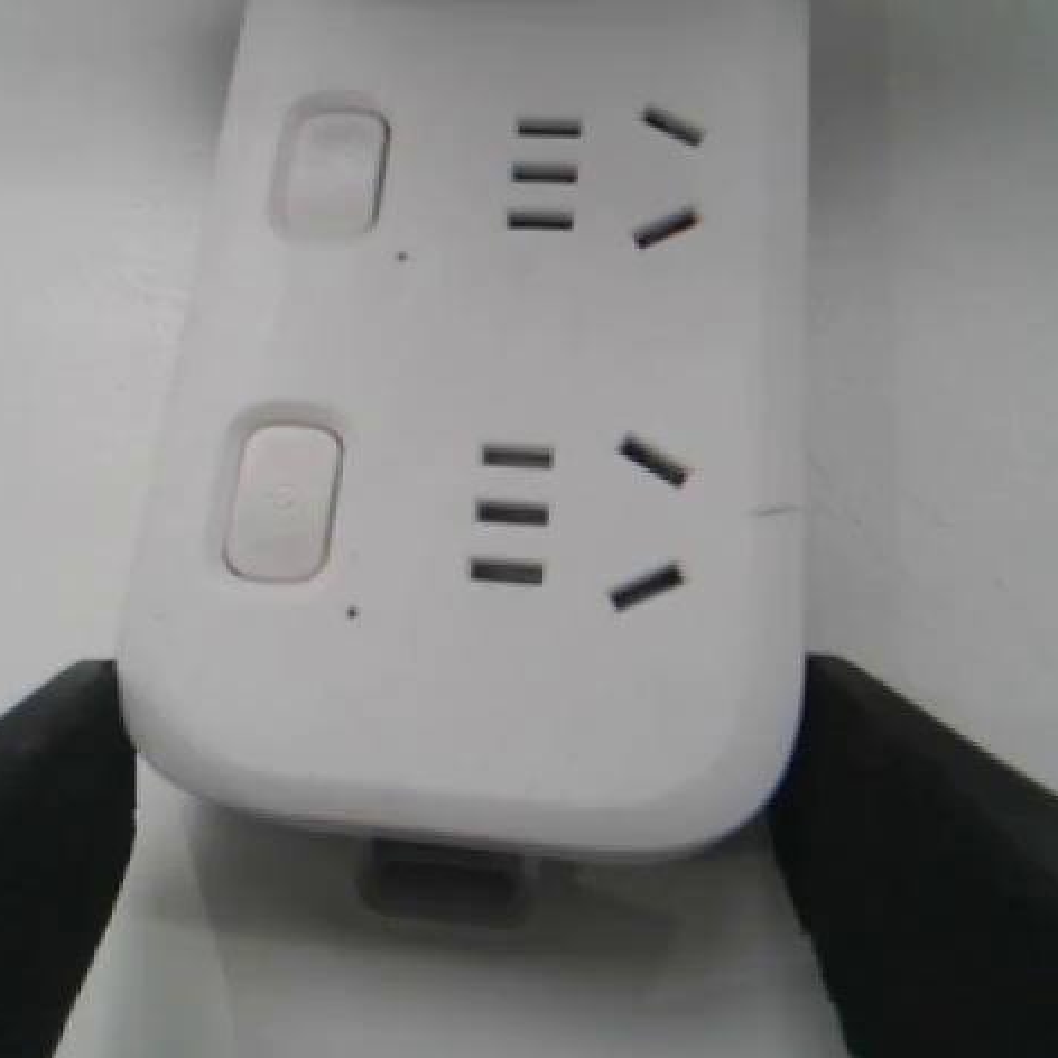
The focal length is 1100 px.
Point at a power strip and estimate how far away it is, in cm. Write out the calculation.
Position in the image: (465, 588)
Edges: (166, 424), (798, 430)
Apparent span = sqrt((798 - 166)^2 + (430 - 424)^2) = 632 px
Actual span: about 6.9 cm
Distance from the camera = focal length * actual span / apparent span = 1100 * 6.9 / 632 = 12.0 cm
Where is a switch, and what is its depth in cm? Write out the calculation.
Position in the image: (281, 521)
Edges: (271, 580), (296, 425)
Apparent span = sqrt((296 - 271)^2 + (580 - 425)^2) = 157 px
Actual span: about 1.7 cm
Distance from the camera = focal length * actual span / apparent span = 1100 * 1.7 / 157 = 11.9 cm
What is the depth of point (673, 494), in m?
0.113
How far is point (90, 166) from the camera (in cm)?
17.3
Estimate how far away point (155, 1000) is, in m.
0.130
